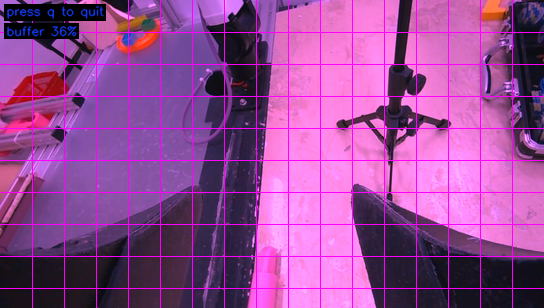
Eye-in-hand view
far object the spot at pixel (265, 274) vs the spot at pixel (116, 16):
spot at pixel (116, 16)
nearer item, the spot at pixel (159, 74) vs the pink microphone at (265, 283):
pink microphone at (265, 283)
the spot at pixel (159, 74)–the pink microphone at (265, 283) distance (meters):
0.57
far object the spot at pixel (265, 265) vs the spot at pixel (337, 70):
spot at pixel (337, 70)
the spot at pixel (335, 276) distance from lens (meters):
0.35
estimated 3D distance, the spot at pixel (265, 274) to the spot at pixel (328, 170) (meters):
0.18
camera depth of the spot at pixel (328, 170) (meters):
0.43
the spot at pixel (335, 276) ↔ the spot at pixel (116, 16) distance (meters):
0.94
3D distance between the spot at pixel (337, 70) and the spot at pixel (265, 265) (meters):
0.38
